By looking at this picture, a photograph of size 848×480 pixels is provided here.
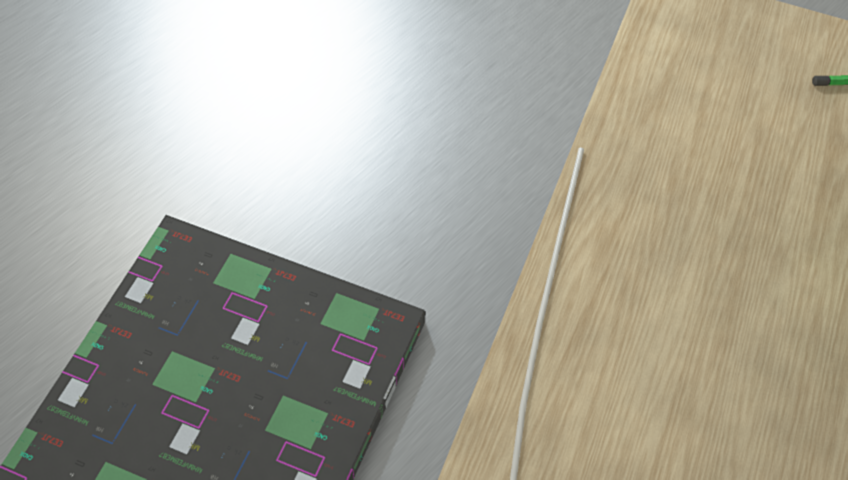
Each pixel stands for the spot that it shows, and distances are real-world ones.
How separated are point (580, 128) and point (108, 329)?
31.4 centimetres

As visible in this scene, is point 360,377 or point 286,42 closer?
point 360,377

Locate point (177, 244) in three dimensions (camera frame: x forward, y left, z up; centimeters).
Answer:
(56.7, 14.2, -0.3)

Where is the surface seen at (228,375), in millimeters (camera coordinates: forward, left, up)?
(525, 104, -72)

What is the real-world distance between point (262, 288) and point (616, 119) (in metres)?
0.25

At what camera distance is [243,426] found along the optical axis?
51.0 cm

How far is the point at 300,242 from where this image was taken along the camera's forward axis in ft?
1.92

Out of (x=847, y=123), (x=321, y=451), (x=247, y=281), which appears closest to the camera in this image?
(x=321, y=451)

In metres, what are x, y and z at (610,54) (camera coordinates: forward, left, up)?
(0.667, -0.127, 0.126)

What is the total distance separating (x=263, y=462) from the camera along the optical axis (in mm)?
500

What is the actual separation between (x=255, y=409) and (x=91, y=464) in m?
0.09

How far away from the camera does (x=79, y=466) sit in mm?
497

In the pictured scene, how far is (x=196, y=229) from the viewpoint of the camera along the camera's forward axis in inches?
22.56

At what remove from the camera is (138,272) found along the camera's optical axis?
0.56m

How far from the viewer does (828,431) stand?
0.53m

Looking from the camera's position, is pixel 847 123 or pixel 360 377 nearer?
pixel 360 377

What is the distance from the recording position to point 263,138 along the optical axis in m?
0.63

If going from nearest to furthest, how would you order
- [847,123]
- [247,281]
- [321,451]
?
[321,451] < [247,281] < [847,123]

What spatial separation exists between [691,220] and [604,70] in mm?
126

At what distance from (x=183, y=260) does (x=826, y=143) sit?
1.337 ft

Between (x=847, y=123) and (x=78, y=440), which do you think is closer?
(x=78, y=440)

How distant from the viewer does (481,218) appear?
597 mm

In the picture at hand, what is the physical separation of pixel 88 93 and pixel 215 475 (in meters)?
0.28
